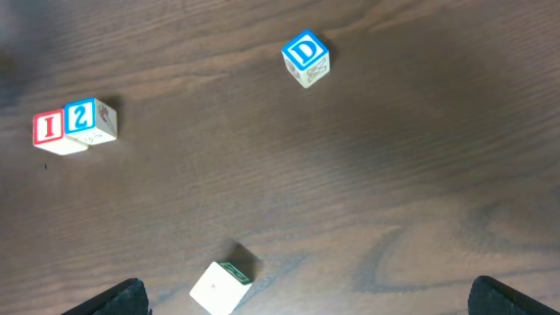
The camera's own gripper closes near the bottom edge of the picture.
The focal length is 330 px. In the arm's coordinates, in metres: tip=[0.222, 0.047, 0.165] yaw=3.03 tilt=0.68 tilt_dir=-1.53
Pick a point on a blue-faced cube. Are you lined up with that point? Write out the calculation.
Blue-faced cube: pixel (92, 123)
Where the gripper would land, going straight down: (331, 279)
Offset right in the picture ≈ -0.203 m
Offset up in the picture ≈ 0.128 m
Picture right, in the arm's axes = (cos(yaw), sin(yaw)) = (cos(3.03), sin(3.03)) = (-0.994, 0.111)
Picture up, in the arm's axes = (-sin(yaw), cos(yaw)) = (-0.111, -0.994)
Move = offset right · picture right + offset up · picture up = -0.203 · (-0.994, 0.111) + 0.128 · (-0.111, -0.994) = (0.188, -0.150) m
Goal = tip + move = (0.222, 0.047) + (0.188, -0.150) = (0.410, -0.103) m
Distance to move = √(0.188² + (-0.150)²) = 0.241 m
Lined up (within 0.02 m)? 0.241 ≥ 0.02, so no
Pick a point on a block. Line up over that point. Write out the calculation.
Block: pixel (305, 52)
Where the gripper would land, going straight down: (331, 279)
Offset right in the picture ≈ -0.017 m
Offset up in the picture ≈ 0.182 m
Picture right, in the arm's axes = (cos(yaw), sin(yaw)) = (cos(3.03), sin(3.03)) = (-0.994, 0.111)
Picture up, in the arm's axes = (-sin(yaw), cos(yaw)) = (-0.111, -0.994)
Move = offset right · picture right + offset up · picture up = -0.017 · (-0.994, 0.111) + 0.182 · (-0.111, -0.994) = (-0.003, -0.183) m
Goal = tip + move = (0.222, 0.047) + (-0.003, -0.183) = (0.219, -0.136) m
Distance to move = √((-0.003)² + (-0.183)²) = 0.183 m
Lined up already (within 0.02 m)? 0.183 ≥ 0.02, so no
